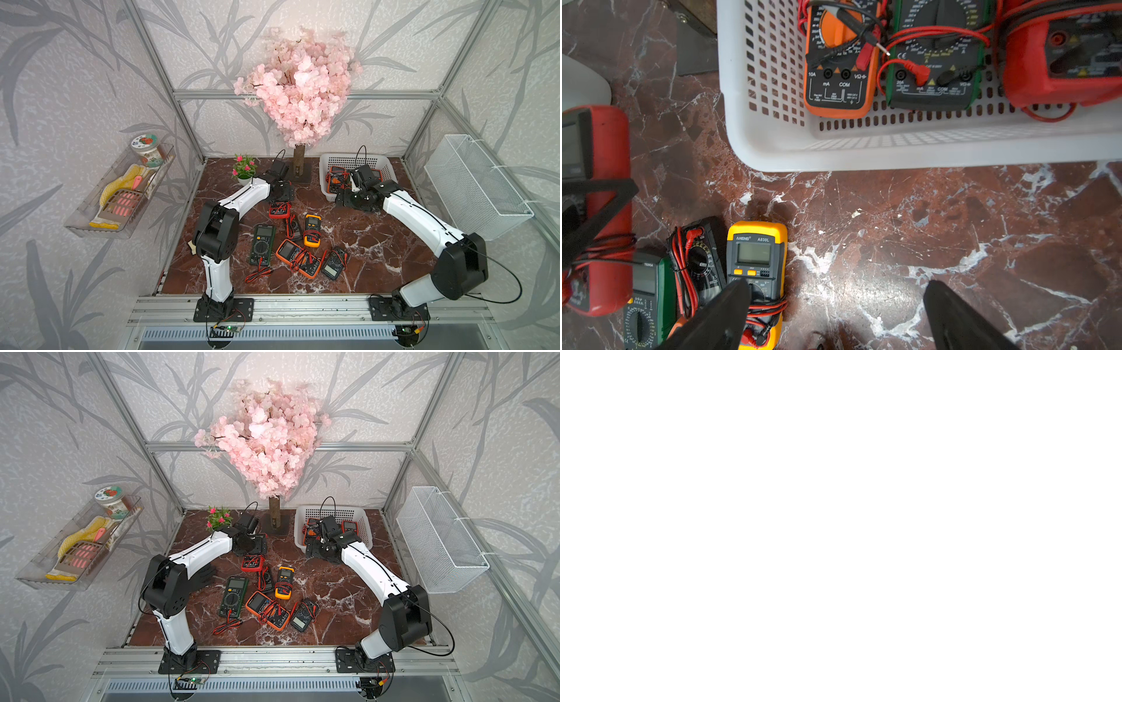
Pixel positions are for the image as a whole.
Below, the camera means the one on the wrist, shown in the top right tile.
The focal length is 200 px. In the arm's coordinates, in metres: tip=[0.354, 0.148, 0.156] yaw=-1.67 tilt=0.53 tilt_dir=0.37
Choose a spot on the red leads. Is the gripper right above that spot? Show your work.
Red leads: pixel (611, 254)
Going straight down, the gripper lands at: (868, 221)
Offset right in the picture ≈ -0.233 m
Offset up in the picture ≈ -0.022 m
Picture right, in the arm's axes = (cos(yaw), sin(yaw)) = (cos(-1.67), sin(-1.67)) = (-0.099, -0.995)
Picture up, in the arm's axes = (-sin(yaw), cos(yaw)) = (0.995, -0.099)
Move = offset right × picture right + offset up × picture up = -0.233 × (-0.099, -0.995) + (-0.022) × (0.995, -0.099) = (0.001, 0.234) m
New position = tip + move = (0.354, 0.148) + (0.001, 0.234) = (0.355, 0.382) m
Length of the move = √(0.001² + 0.234²) = 0.234 m
Lined up (within 0.02 m)? 0.234 ≥ 0.02, so no
